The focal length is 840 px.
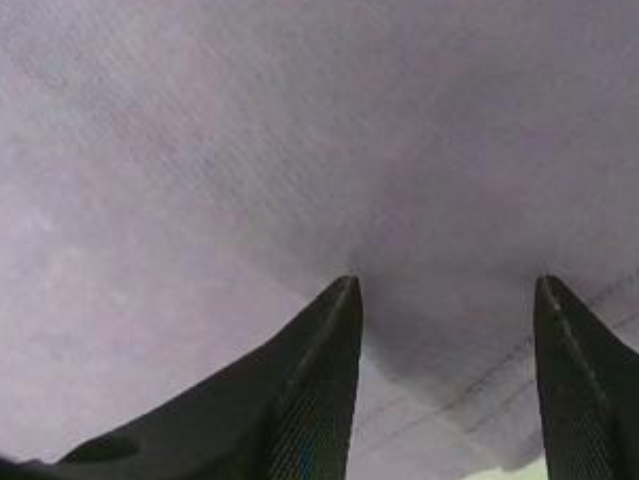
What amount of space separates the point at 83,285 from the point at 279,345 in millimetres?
78

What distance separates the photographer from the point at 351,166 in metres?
0.146

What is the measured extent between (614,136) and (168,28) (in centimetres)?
7.5

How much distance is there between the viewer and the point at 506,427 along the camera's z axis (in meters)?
0.173

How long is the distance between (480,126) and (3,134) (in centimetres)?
8.7

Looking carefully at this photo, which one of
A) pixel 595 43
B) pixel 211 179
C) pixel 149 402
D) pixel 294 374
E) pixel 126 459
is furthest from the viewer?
pixel 149 402

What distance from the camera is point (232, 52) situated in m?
0.139

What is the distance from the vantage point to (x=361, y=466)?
0.192 m

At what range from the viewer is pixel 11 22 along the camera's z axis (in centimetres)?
14.6

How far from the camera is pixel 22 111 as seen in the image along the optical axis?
15.7 centimetres

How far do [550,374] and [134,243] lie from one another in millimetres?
87

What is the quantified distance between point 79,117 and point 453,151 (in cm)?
6.7

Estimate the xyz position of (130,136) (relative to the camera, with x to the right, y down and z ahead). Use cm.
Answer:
(-3.3, -1.8, 15.3)

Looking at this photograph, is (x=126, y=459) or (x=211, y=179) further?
(x=211, y=179)

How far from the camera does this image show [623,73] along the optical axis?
0.402 ft

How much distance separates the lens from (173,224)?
16.3cm

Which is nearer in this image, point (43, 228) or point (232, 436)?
point (232, 436)

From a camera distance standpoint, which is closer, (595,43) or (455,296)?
(595,43)

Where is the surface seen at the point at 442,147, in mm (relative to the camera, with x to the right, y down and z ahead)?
(21, -16, 139)

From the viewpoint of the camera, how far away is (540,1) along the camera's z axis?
12.0 centimetres

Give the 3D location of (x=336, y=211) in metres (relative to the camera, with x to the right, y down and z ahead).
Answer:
(0.003, -0.005, 0.151)

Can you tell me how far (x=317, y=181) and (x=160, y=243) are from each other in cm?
3.6

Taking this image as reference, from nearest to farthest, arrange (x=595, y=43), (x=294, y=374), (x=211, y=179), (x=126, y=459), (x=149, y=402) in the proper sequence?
(x=126, y=459) → (x=294, y=374) → (x=595, y=43) → (x=211, y=179) → (x=149, y=402)
